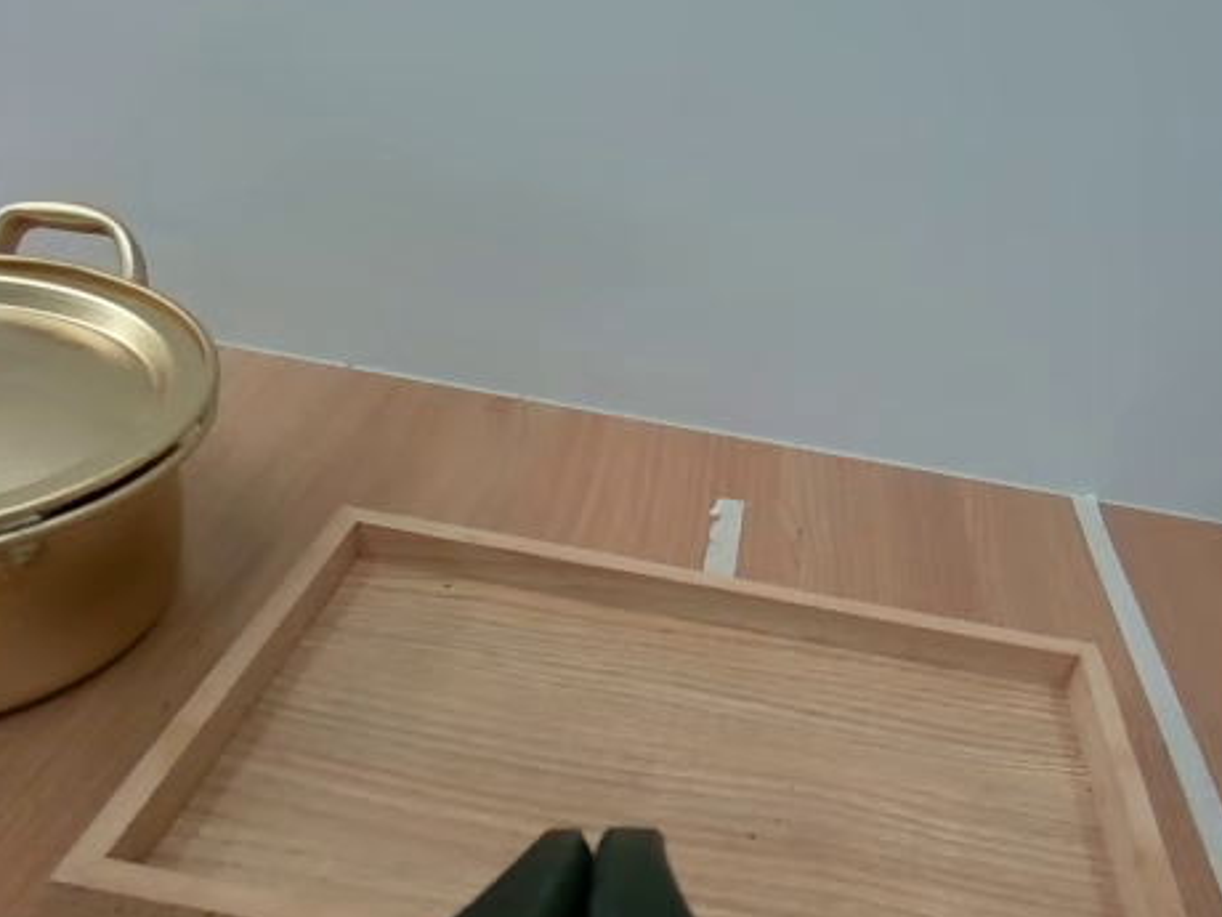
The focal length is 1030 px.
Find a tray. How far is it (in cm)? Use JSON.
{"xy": [896, 798], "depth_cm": 29.7}
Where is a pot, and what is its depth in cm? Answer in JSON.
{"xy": [33, 392], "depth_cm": 28.0}
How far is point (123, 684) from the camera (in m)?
0.30
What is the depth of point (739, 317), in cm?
44.9
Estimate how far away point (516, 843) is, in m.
0.26
